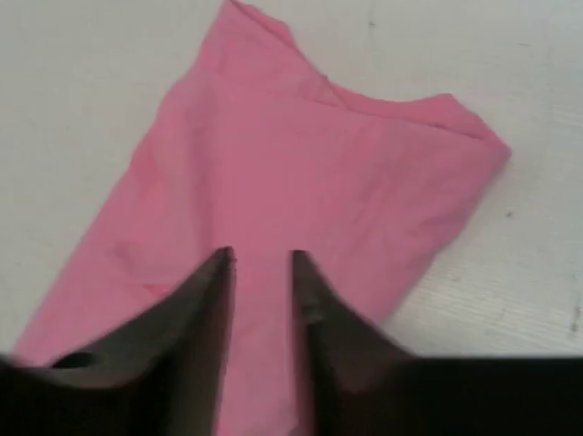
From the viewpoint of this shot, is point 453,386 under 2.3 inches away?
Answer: yes
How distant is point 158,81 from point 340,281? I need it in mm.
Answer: 218 millimetres
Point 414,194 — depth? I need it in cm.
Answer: 35.5 centimetres
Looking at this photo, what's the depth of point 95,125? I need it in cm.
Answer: 44.2 centimetres
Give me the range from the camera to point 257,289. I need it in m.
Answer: 0.369 metres
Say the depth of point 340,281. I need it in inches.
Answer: 14.0 inches
